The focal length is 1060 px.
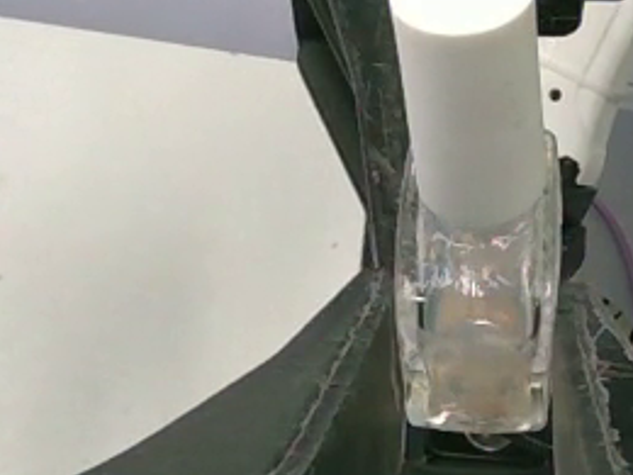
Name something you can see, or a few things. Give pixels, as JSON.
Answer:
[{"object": "small clear glass bottle", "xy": [478, 313]}]

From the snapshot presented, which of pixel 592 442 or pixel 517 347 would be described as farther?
pixel 517 347

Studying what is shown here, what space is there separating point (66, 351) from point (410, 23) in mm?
543

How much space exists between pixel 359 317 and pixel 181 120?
2.181ft

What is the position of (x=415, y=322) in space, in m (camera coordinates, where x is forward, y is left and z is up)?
(0.137, -0.013, -0.011)

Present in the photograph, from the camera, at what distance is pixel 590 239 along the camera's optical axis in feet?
2.39

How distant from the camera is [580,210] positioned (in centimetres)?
55.4

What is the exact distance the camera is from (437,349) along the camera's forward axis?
0.456 feet

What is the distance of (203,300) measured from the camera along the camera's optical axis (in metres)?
0.66

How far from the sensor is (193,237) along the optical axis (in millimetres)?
694

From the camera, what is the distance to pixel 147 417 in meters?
0.60

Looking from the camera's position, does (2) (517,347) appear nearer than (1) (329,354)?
No

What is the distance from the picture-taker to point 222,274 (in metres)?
0.67

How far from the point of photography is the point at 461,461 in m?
0.59

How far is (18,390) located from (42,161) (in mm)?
184

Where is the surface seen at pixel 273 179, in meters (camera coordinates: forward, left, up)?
(0.740, 0.026, 0.041)

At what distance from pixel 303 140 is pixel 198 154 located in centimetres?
7.6
